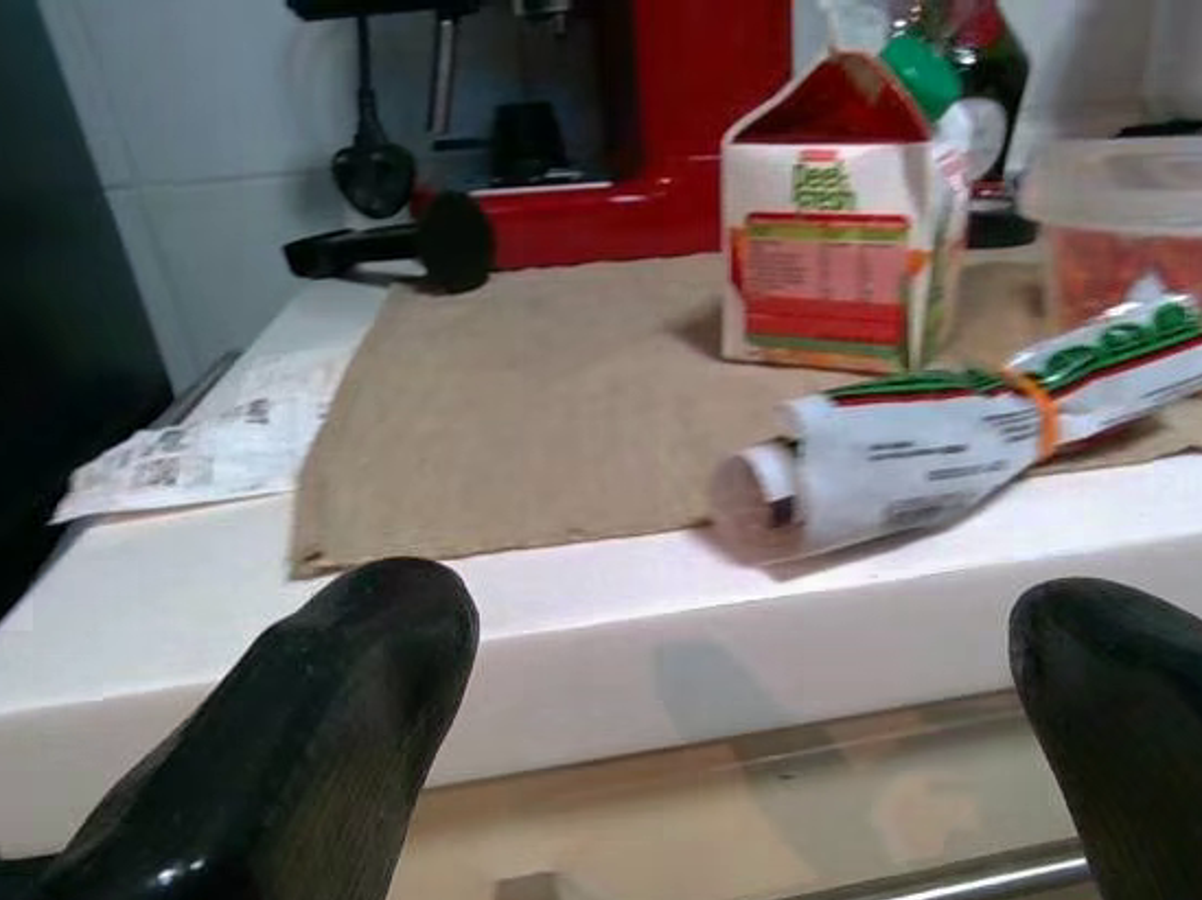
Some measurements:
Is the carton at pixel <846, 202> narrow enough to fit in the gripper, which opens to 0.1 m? yep
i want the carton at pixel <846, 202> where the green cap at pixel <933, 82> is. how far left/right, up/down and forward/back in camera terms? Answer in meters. right by 0.028 m; up by 0.039 m; forward by 0.001 m
